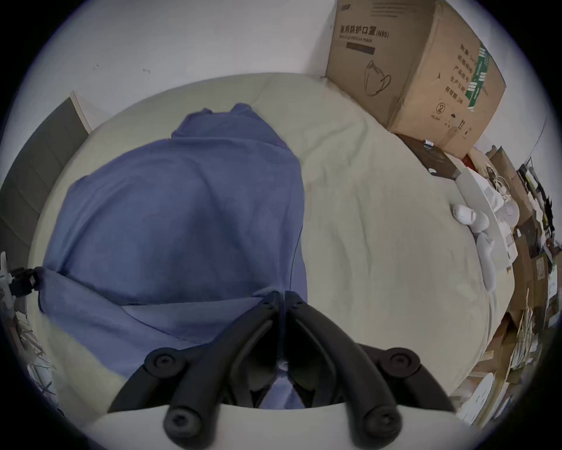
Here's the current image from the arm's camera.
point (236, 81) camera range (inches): 19
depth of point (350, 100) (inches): 17
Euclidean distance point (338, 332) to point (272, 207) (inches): 6
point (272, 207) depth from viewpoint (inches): 8
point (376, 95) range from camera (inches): 14
